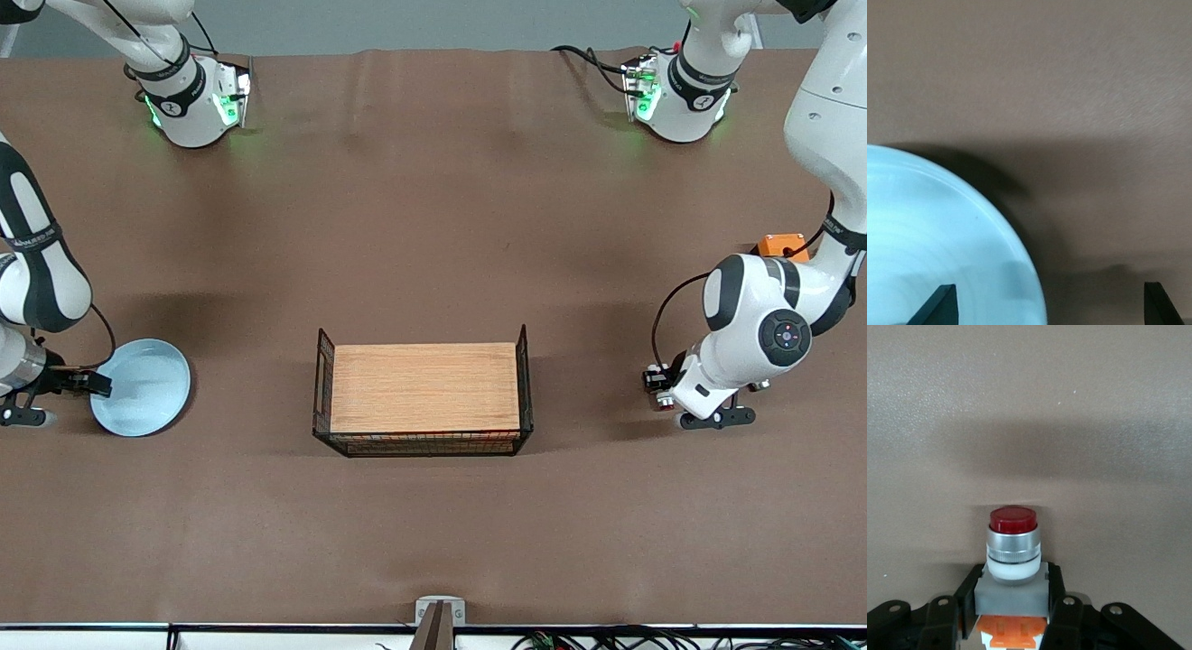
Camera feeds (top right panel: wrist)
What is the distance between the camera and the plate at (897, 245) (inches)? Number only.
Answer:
7
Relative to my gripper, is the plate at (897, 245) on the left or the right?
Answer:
left
